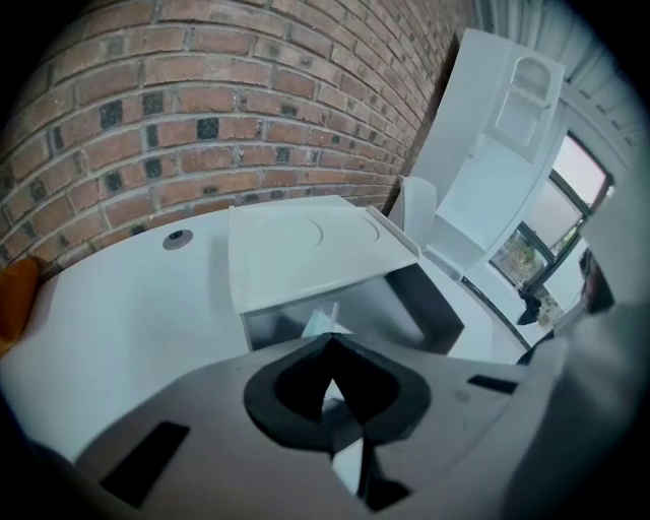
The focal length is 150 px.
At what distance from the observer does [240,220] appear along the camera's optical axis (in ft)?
0.537

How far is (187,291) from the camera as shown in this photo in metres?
0.162

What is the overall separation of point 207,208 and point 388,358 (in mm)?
422

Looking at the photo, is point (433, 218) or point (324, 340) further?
point (433, 218)

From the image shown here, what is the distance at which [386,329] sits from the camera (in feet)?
0.622

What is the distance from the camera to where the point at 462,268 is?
0.710 meters

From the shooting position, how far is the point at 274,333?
155 millimetres

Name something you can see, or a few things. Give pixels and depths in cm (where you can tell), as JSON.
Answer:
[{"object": "package", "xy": [323, 323]}, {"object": "container", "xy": [406, 304], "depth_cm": 22.4}]

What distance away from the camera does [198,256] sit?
0.205 meters

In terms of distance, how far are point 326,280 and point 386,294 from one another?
135 mm

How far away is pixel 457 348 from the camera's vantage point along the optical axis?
0.645ft

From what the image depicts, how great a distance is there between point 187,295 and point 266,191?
321 mm

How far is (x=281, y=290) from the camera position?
122mm

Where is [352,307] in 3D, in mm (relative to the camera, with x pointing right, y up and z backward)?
(35, -66, -203)

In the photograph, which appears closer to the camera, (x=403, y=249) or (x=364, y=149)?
(x=403, y=249)

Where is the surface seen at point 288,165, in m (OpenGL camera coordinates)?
(-0.103, 0.256, -0.370)

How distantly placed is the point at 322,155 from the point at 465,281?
8.191ft

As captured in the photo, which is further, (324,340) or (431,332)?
(431,332)
